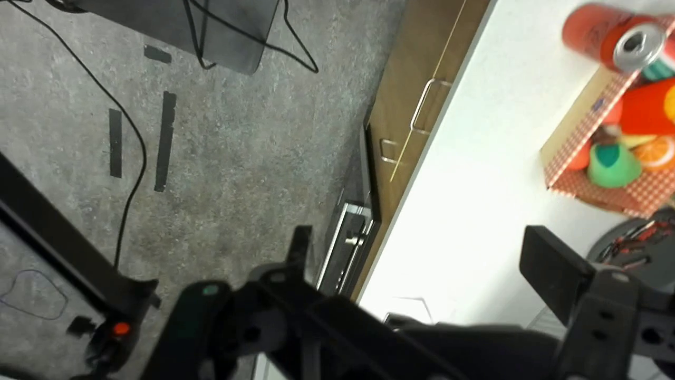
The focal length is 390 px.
Query: Depth-wise, which is further back, point <458, 178> or point <397, 196>?
Result: Point <397, 196>.
Query: Range to point <334, 70>? I need it in m.
Result: 1.590m.
Query: For this image, determine the depth of point <10, 222>. I need it in m.
Result: 0.255m.
